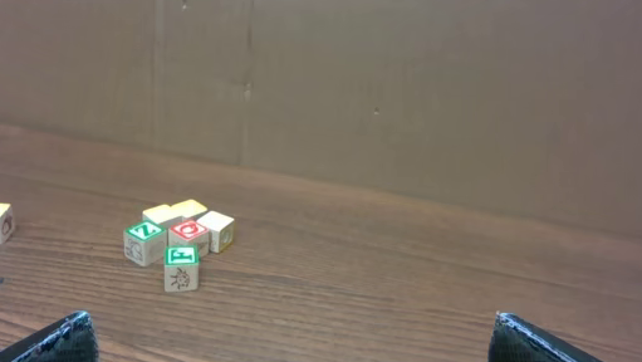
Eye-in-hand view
Give me the range from the camera to the point at x=576, y=43.

The distance between the lens and the point at x=576, y=43 is 53.9 cm.

Give me the depth of the point at x=554, y=73.

The point at x=554, y=73 lies at roughly 55.4 cm from the camera.

How far away from the viewer does the point at x=454, y=38 sit?

The range from the camera to the point at x=454, y=38 is 55.1 cm.

What's the z-distance of the point at x=578, y=298 from the camera?

The picture puts the point at x=578, y=298 at a depth of 45.6 cm.

Measure the straight-line distance from the point at x=142, y=263 to the point at x=522, y=329.

Going straight from the point at x=142, y=263 to the point at x=522, y=329 covers 37.3 cm.

Which one's nearer, the point at x=522, y=329 or the point at x=142, y=263?

Comparing the point at x=522, y=329 and the point at x=142, y=263, the smaller distance from the camera belongs to the point at x=522, y=329.

Camera-to-point at x=261, y=58 range?

The point at x=261, y=58 sits 58.5 cm from the camera.

The point at x=261, y=58 from the point at x=576, y=43, distance?

The point at x=261, y=58 and the point at x=576, y=43 sit about 41.0 cm from each other.

